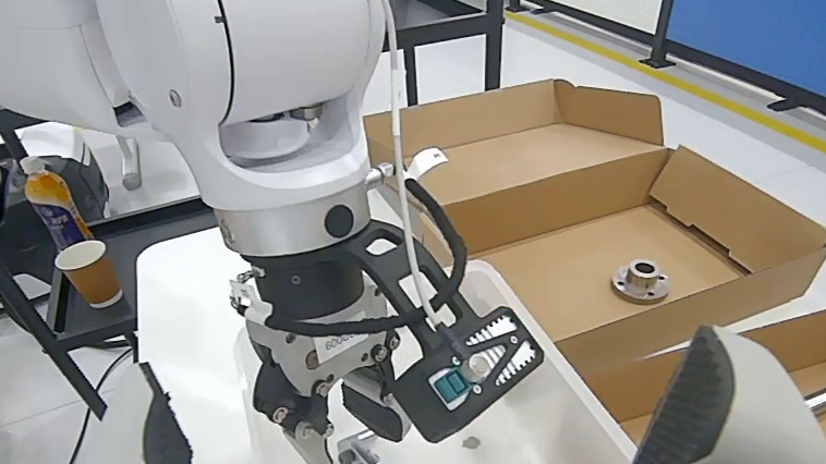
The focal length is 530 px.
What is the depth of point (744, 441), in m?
0.08
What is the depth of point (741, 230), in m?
0.51
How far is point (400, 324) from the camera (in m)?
0.24
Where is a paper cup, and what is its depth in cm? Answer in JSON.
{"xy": [85, 264], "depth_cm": 83.0}
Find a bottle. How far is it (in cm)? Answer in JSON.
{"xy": [46, 188], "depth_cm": 85.4}
